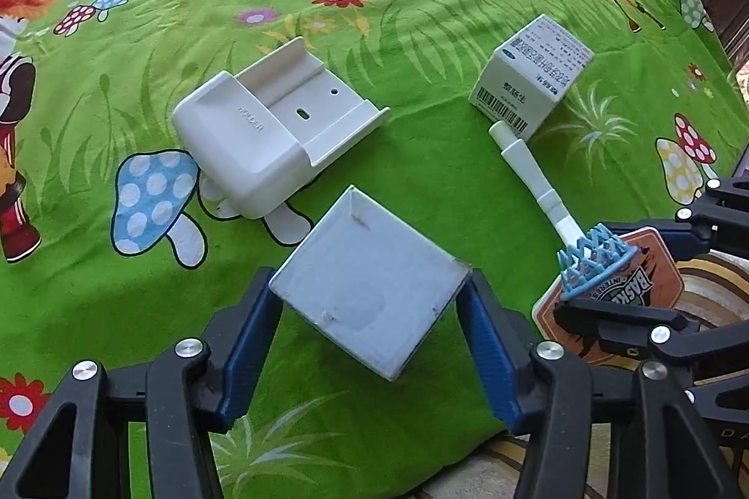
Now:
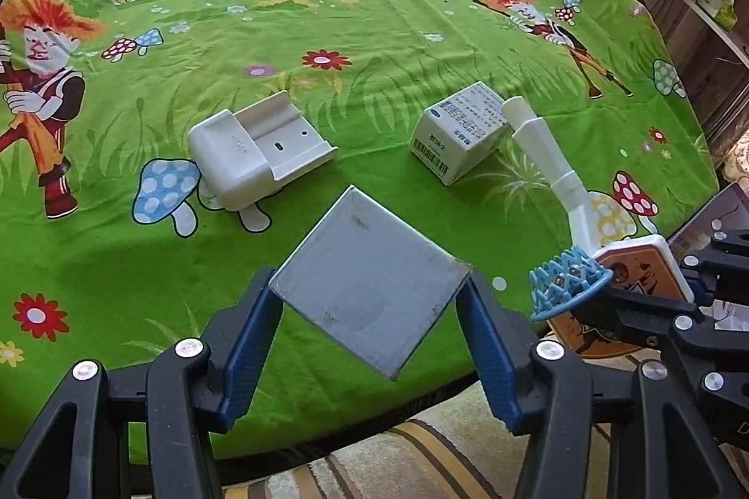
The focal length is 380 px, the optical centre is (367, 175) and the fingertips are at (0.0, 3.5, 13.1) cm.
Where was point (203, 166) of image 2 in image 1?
[200, 156]
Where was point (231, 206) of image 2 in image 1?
[252, 212]
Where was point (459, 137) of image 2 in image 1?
[544, 85]
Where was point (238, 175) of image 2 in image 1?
[257, 167]
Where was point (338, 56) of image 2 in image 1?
out of view
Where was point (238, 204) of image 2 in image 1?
[262, 208]
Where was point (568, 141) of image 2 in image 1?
[626, 82]
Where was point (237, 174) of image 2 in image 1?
[255, 165]
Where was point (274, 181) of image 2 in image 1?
[310, 168]
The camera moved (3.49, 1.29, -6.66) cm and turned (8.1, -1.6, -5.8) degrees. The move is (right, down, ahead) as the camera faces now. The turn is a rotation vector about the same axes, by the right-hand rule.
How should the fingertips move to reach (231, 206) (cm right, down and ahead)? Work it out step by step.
In image 1: (252, 212)
Lens distortion: small
With the camera's turn undone = (252, 212) rotated by (-8.1, 1.6, 5.8) degrees = (255, 255)
Shift in y = 255 - 206 = 49 px
Pixels from centre = 255 - 175 = 80 px
Depth = (focal length * move down - pixels from centre * move ahead) / shift = (380 * 1.29 - 80 * (-6.66)) / 49 = (490.2 - (-532.8)) / 49 = 1023 / 49 = 20.9 cm
Right of the camera ≈ -7.8 cm
Down from the camera ≈ 1.8 cm
From the fingertips = (right, down, depth) - fingertips = (-7.8, 1.8, 20.9) - (0.0, 3.5, 13.1) = (-7.8, -1.7, 7.8) cm
Between the fingers? no
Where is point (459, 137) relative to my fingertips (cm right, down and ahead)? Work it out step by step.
In image 1: (544, 85)
Lens distortion: too large to triangulate
Estimated depth ≈ 23.1 cm
Right of the camera ≈ 5.8 cm
Down from the camera ≈ -2.3 cm
From the fingertips = (right, down, depth) - fingertips = (5.8, -2.3, 23.1) - (0.0, 3.5, 13.1) = (5.8, -5.8, 10.0) cm
Between the fingers? no
